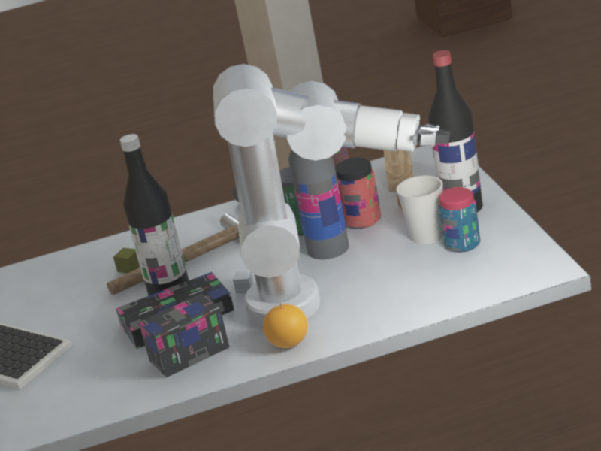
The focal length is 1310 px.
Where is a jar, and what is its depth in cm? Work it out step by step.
Pixel: (358, 192)
Endpoints: (352, 158), (365, 227)
Apparent size = √((365 − 352)² + (227 − 158)²) = 70 px
Physical size ≈ 12.7 cm
Depth = focal length × physical size ÷ apparent size = 1310 × 12.7 ÷ 70 = 237.7 cm
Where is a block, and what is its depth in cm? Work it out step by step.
Pixel: (397, 167)
Endpoints: (386, 171), (411, 167)
Apparent size = √((411 − 386)² + (171 − 167)²) = 25 px
Physical size ≈ 4.8 cm
Depth = focal length × physical size ÷ apparent size = 1310 × 4.8 ÷ 25 = 251.5 cm
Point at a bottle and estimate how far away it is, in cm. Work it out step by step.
Pixel: (151, 223)
Endpoints: (127, 135), (169, 287)
Apparent size = √((169 − 127)² + (287 − 135)²) = 158 px
Physical size ≈ 27.7 cm
Depth = focal length × physical size ÷ apparent size = 1310 × 27.7 ÷ 158 = 229.7 cm
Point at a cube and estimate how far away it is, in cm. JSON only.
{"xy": [243, 281], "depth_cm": 223.5}
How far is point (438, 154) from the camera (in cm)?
229.8
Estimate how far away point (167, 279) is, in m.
2.24
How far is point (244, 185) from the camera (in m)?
2.04
